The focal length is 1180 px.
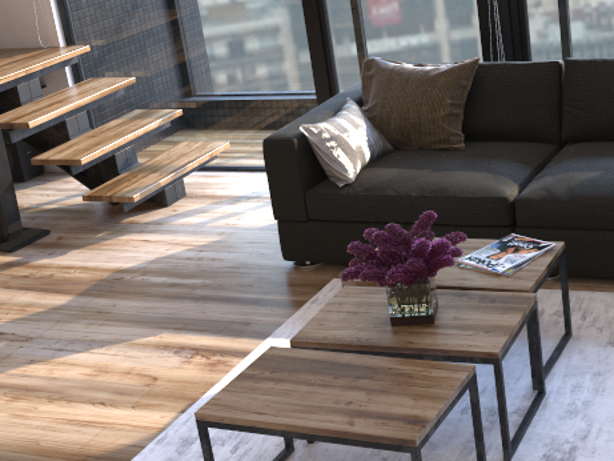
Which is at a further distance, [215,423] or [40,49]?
[40,49]

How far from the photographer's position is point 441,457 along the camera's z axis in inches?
135

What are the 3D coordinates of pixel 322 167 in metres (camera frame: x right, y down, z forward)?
(0.07, -0.26, 4.91)

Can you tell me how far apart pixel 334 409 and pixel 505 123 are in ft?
7.70

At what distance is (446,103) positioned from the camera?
505cm

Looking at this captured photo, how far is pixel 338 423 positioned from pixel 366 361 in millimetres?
335

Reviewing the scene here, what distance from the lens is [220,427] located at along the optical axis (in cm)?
317

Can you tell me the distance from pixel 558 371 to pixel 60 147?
10.5ft

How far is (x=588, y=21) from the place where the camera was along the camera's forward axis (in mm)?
5381

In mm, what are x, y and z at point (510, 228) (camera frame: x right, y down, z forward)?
(786, -8, 4510)

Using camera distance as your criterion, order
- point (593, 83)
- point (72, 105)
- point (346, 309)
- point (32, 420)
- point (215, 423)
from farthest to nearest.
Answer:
point (72, 105) > point (593, 83) > point (32, 420) > point (346, 309) > point (215, 423)

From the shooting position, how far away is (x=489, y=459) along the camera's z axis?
3378 millimetres

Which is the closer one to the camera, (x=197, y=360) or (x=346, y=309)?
(x=346, y=309)

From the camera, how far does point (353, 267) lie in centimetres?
349

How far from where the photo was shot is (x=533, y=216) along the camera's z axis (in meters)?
4.42

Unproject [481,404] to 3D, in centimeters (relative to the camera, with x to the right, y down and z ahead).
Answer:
(55, 55, 368)

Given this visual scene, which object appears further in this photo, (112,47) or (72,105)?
(112,47)

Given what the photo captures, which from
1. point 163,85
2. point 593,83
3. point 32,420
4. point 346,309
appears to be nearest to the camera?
point 346,309

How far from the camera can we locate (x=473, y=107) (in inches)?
203

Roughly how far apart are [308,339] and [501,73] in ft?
6.72

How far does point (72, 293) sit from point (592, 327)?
2284mm

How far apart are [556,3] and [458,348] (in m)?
2.65

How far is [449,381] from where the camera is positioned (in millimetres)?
3118
